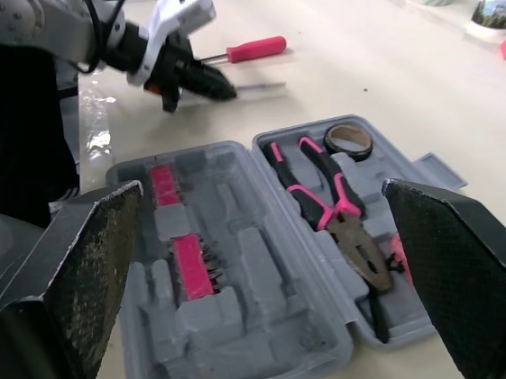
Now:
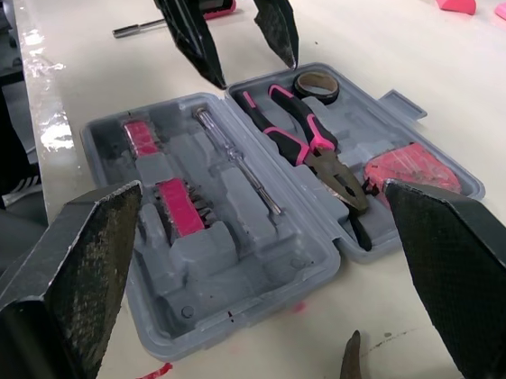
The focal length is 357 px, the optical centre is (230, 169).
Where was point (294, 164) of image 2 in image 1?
[315, 229]
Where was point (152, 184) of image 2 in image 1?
[167, 239]
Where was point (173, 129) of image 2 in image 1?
[198, 176]
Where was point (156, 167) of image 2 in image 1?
[174, 220]
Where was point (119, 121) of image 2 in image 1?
[145, 166]
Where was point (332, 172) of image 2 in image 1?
[354, 242]
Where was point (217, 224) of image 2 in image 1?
[226, 290]
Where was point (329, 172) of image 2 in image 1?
[352, 242]
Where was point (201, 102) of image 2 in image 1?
[228, 151]
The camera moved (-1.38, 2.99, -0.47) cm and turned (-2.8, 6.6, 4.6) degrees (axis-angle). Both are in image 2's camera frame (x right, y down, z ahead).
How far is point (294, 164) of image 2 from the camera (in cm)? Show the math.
Match in image 1: (315, 229)
Lens distortion: small
Without the rotation = (315, 229) rotated by (2.8, -6.6, -4.6) degrees = (276, 205)
Disparity in y = 205 - 164 = 41 px
Pixels from centre = 205 - 169 = 36 px
Depth = (focal length * move down - pixels from centre * move ahead) / disparity = (357 * 2.99 - 36 * (-0.47)) / 41 = (1067.43 - (-16.92)) / 41 = 1084.35 / 41 = 26.4 cm
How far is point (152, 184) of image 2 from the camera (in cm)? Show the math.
Match in image 1: (167, 239)
Lens distortion: small
Without the rotation = (167, 239) rotated by (2.8, -6.6, -4.6) degrees = (130, 229)
Disparity in y = 229 - 184 = 45 px
Pixels from centre = 229 - 169 = 60 px
Depth = (focal length * move down - pixels from centre * move ahead) / disparity = (357 * 2.99 - 60 * (-0.47)) / 45 = (1067.43 - (-28.2)) / 45 = 1095.63 / 45 = 24.3 cm
